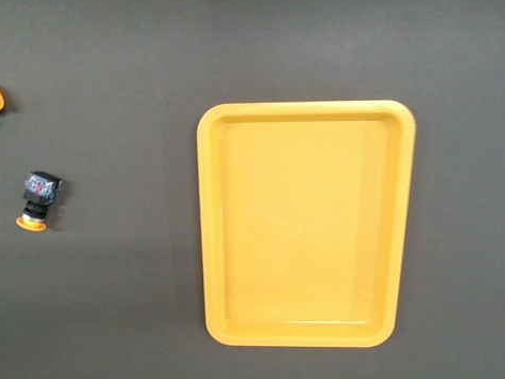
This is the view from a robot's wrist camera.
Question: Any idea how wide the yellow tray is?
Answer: 26.4 cm

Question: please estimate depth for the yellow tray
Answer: 55.2 cm

